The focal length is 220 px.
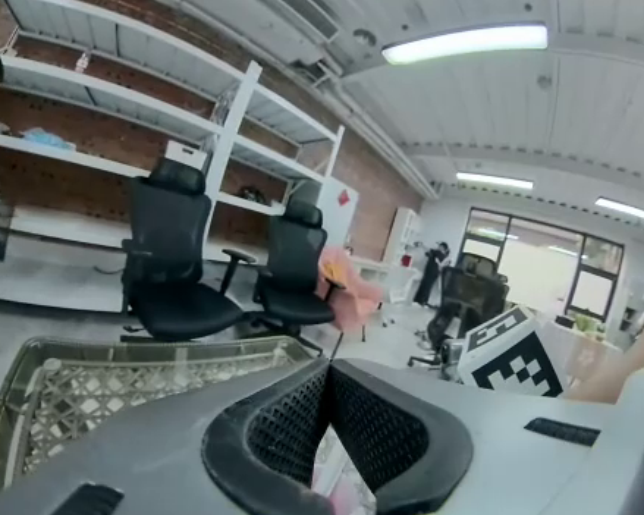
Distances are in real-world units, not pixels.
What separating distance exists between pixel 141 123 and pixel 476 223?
5522 millimetres

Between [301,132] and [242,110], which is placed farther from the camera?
[301,132]

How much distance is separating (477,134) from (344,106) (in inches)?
70.27

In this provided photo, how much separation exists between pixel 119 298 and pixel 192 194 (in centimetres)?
89.5

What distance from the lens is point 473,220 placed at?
4.218 meters

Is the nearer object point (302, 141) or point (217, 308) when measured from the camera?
point (217, 308)

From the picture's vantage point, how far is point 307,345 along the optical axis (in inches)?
62.77

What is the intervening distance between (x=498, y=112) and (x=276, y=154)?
2.404m

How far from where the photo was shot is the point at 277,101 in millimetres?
1415

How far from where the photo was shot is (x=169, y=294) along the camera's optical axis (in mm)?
977

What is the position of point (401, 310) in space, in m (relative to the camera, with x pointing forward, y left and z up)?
(3.561, -1.328, -0.892)

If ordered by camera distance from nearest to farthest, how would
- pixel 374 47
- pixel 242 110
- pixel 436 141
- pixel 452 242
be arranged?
pixel 242 110 → pixel 374 47 → pixel 436 141 → pixel 452 242

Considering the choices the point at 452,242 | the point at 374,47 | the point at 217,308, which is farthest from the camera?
the point at 452,242

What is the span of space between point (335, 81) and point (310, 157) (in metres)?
0.873

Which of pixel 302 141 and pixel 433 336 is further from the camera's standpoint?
pixel 302 141

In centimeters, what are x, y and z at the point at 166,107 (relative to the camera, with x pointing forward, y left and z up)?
(94.9, 87.8, 84.1)

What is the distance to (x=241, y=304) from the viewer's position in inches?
67.17

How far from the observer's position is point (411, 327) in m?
2.887

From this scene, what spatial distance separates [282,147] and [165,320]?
201.1 centimetres

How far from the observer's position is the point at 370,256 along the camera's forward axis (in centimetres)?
390.3

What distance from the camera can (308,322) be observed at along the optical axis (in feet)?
4.403

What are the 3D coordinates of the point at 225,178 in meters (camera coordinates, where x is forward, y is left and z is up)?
(1.878, 0.893, 0.729)

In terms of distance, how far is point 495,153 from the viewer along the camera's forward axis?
7.836ft
